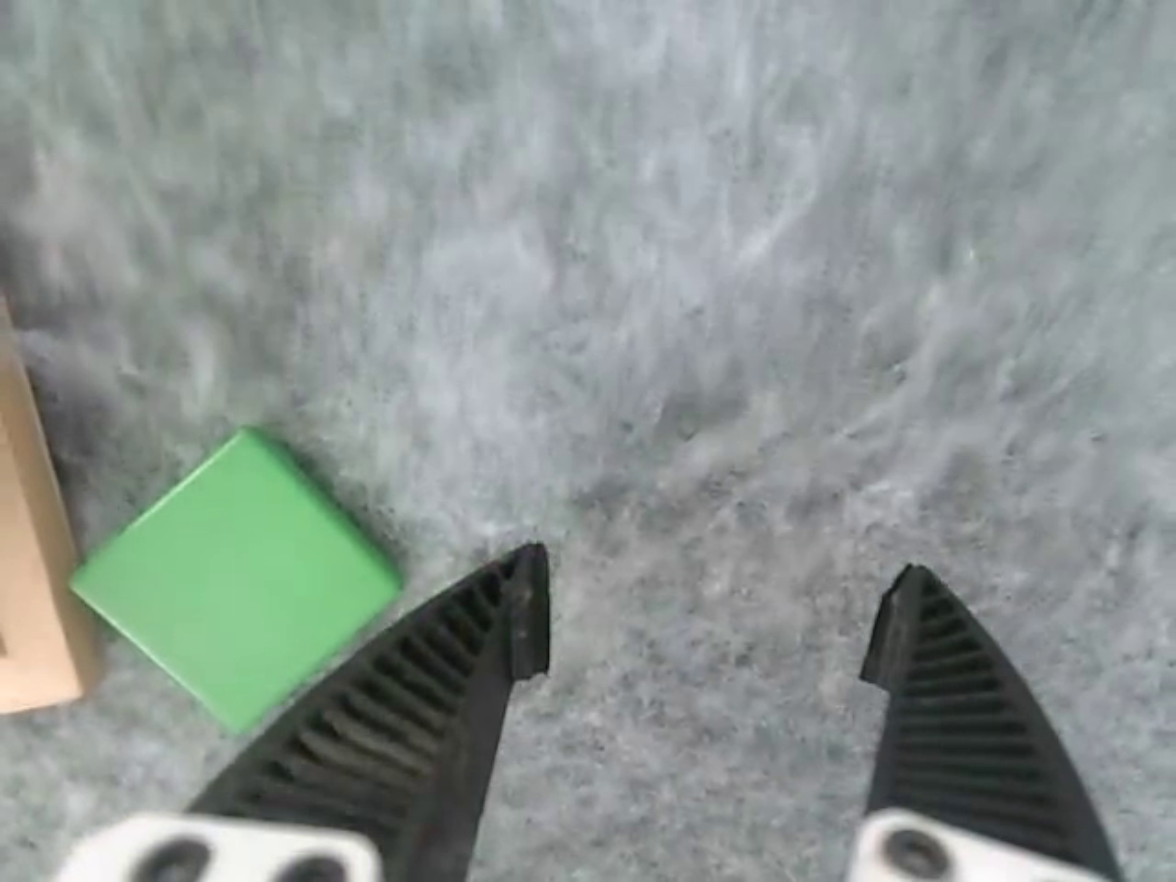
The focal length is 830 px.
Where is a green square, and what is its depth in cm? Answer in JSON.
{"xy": [243, 579], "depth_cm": 13.0}
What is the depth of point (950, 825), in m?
0.078
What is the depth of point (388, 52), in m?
0.127
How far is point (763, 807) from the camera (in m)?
0.153
